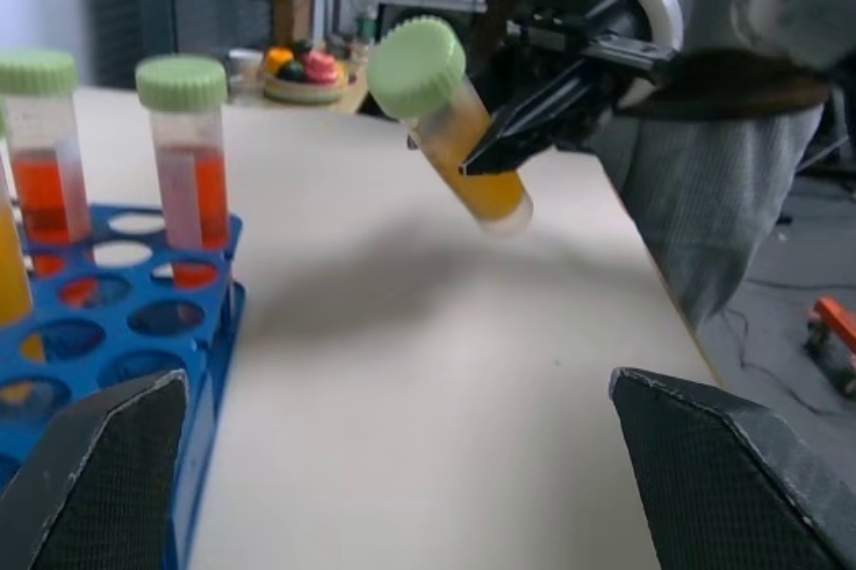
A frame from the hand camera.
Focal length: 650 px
the green cap at [416, 67] grasp width: 1.6 inches
distance from camera to the green cap at [416, 67]: 10.4 inches
